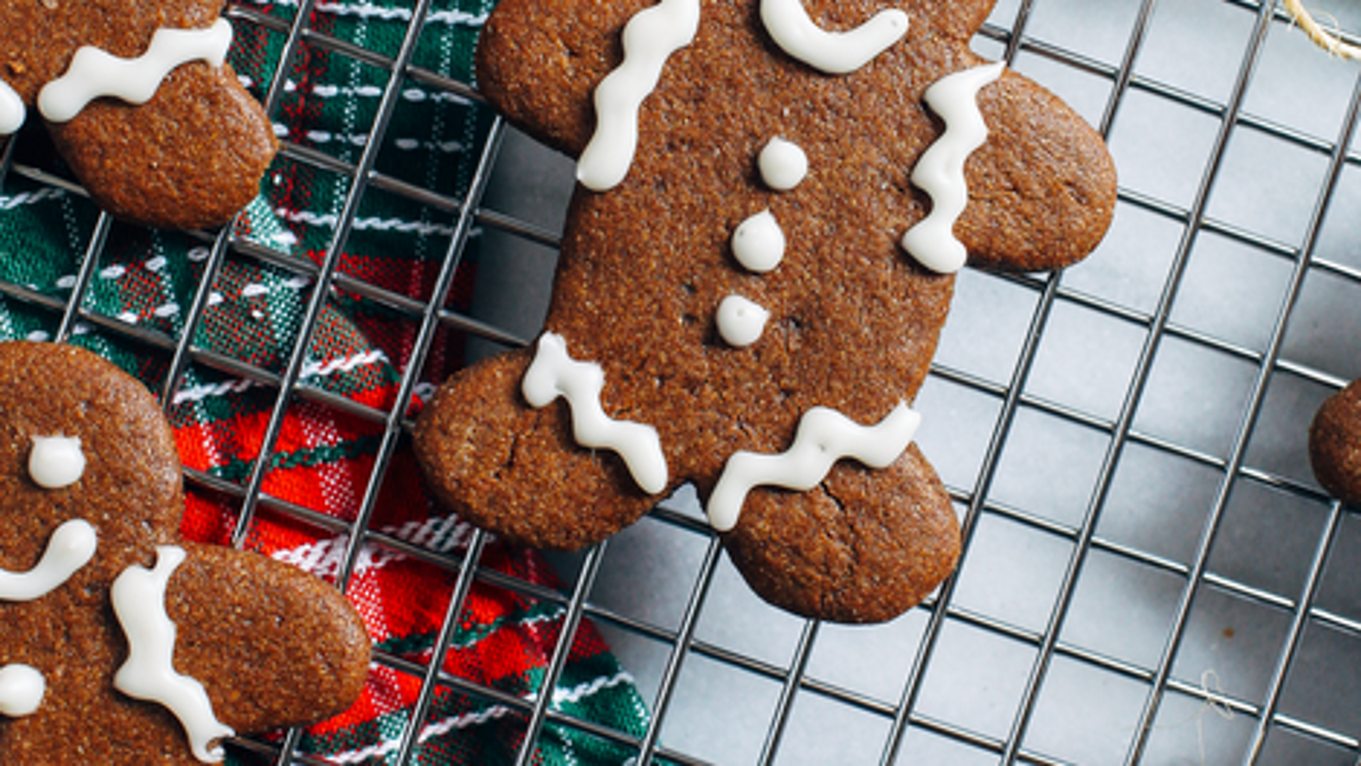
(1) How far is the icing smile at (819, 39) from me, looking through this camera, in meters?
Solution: 0.277
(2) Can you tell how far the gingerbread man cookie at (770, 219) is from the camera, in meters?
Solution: 0.277
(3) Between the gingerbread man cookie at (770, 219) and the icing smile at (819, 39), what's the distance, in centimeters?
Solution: 2.1
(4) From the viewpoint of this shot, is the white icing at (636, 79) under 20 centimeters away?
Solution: No.
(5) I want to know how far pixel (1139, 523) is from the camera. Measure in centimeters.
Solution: 30.9
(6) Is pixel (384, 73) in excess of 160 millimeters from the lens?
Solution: Yes.
